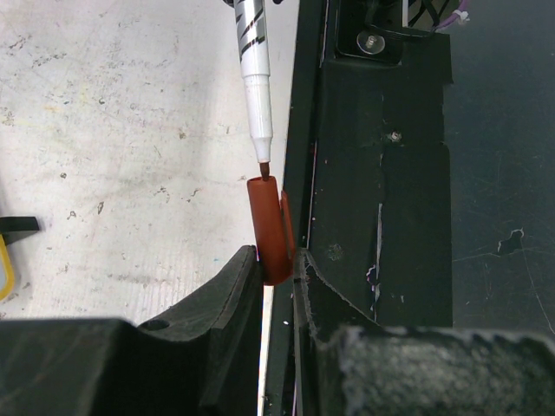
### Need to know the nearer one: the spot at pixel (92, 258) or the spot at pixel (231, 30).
The spot at pixel (92, 258) is in front.

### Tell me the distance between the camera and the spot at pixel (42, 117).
Looks like 34.6 cm.

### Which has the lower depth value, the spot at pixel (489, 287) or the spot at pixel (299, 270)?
The spot at pixel (299, 270) is closer.

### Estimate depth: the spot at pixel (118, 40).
The camera is 37.2 cm from the spot at pixel (118, 40).

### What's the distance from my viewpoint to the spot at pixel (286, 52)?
Approximately 38.5 cm.

